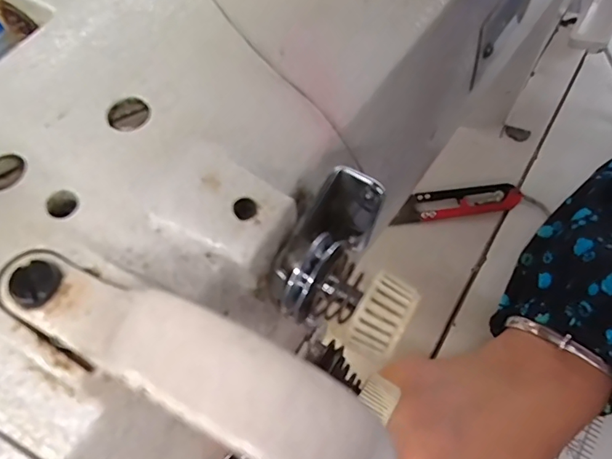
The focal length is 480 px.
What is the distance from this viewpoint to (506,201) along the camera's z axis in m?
0.33

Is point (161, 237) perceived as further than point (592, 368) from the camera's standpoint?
No

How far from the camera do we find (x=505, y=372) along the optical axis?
9.14 inches

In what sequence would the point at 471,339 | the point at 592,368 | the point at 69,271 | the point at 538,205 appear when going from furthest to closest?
the point at 538,205 → the point at 471,339 → the point at 592,368 → the point at 69,271

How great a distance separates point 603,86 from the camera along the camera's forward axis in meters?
0.38

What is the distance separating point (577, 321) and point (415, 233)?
113 mm

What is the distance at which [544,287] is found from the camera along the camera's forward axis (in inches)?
10.08

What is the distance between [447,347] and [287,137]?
237 mm

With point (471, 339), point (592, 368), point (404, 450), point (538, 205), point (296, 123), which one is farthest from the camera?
point (538, 205)

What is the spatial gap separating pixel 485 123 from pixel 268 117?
307 millimetres

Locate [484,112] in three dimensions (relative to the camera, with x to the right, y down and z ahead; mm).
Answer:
(130, -85, 349)

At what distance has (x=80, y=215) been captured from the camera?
3.12 inches

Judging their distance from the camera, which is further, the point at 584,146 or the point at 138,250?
the point at 584,146

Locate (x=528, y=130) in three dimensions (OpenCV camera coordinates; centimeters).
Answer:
(16.7, -7.5, 36.0)

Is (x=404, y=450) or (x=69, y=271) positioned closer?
(x=69, y=271)

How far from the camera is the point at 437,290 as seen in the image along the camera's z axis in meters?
0.31

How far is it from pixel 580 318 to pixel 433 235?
10.6 cm

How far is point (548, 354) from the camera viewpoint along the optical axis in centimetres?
23.1

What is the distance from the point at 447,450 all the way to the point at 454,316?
0.361 ft

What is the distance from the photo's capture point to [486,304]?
303mm

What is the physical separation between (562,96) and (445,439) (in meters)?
0.29

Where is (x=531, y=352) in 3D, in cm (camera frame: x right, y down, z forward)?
(11.1, 6.0, 23.5)

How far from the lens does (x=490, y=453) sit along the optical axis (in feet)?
0.68
